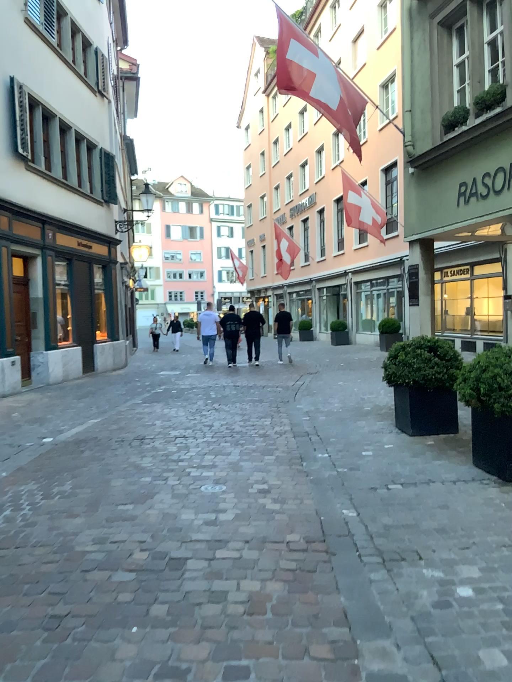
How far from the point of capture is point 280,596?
2582mm

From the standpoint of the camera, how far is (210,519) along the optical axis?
3523 mm

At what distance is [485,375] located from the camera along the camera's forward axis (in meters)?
4.13

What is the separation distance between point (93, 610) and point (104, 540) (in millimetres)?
788

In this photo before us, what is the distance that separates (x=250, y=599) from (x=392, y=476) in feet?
7.06

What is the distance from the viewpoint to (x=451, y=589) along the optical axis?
2.64 metres

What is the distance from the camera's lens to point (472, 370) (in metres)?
4.44

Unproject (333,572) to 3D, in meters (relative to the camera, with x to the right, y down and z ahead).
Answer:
(0.39, 1.20, 2.84)

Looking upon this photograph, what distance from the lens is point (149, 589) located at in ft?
8.63

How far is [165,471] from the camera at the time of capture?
4.57 meters

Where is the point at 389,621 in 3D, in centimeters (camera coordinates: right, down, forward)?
(57, 121, 240)

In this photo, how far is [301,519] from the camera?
11.7 feet

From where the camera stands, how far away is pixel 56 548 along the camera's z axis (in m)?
3.13

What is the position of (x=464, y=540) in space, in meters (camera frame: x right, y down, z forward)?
(1.17, 1.16, 3.17)
